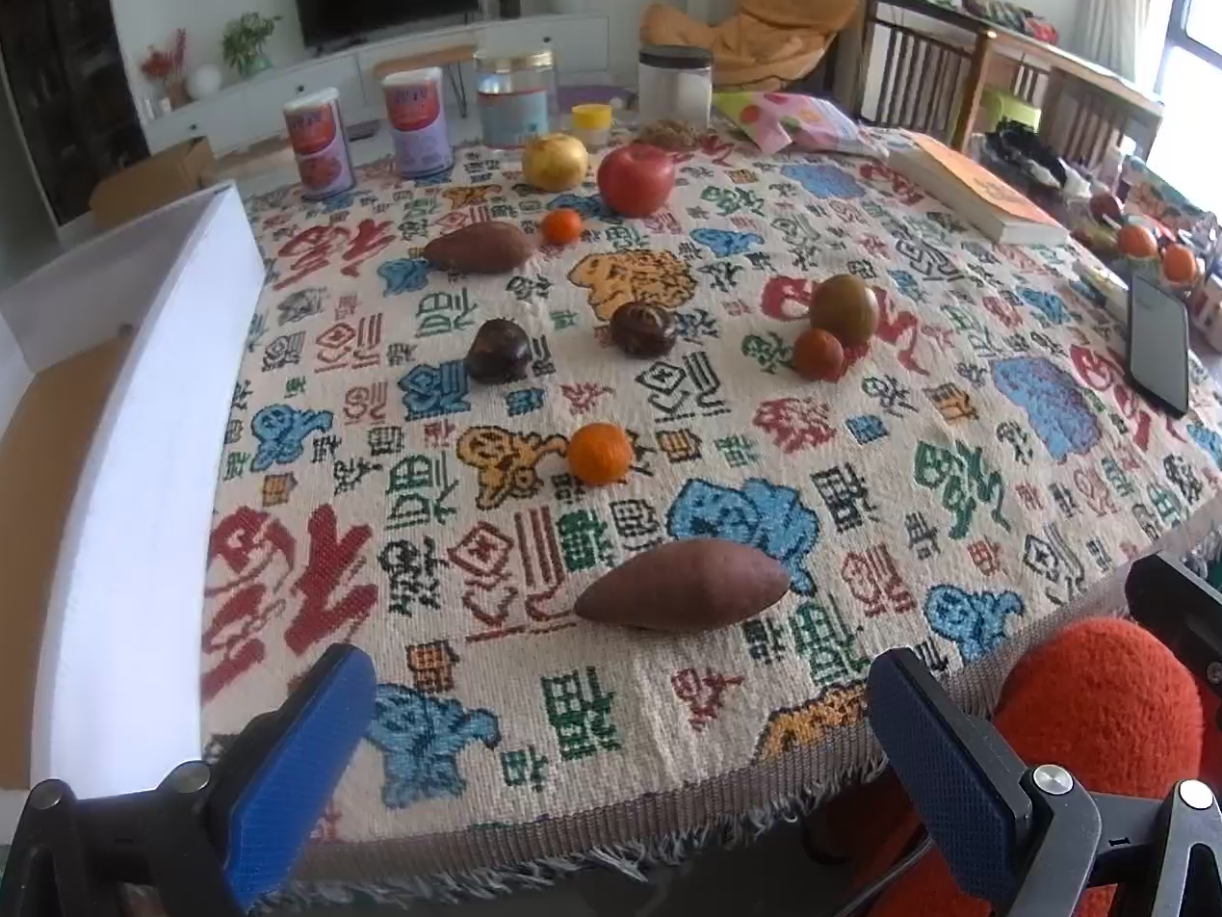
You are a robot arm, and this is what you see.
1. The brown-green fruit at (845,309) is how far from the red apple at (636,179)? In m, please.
0.218 m
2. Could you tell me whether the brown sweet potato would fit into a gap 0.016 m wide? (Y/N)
N
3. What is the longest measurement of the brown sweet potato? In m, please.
0.090 m
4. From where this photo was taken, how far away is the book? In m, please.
0.509 m
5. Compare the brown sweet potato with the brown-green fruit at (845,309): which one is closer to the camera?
the brown sweet potato
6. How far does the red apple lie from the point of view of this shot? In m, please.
0.454 m
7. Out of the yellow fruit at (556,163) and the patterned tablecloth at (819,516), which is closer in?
the patterned tablecloth
